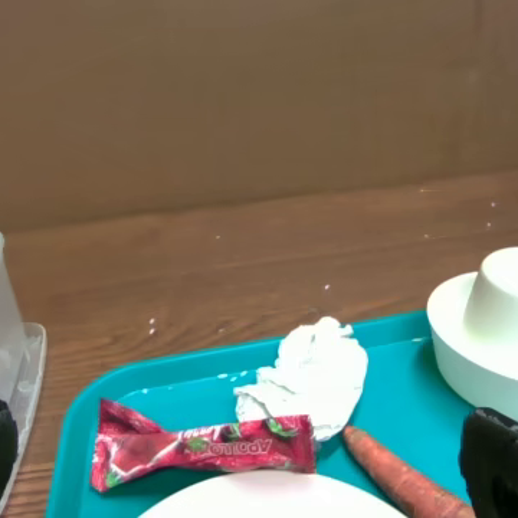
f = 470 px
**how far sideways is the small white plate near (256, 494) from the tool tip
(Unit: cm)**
0.9 centimetres right.

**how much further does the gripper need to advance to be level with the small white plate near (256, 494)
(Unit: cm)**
I'd say 9.6 centimetres.

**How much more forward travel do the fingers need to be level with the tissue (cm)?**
About 15.3 centimetres, forward only.

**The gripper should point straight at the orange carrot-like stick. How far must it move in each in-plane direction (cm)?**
Roughly 8.1 centimetres right and 14.2 centimetres down.

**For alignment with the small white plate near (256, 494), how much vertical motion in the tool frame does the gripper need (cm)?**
Target offset 14.7 centimetres down.

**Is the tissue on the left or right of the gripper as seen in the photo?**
Right, that's it.

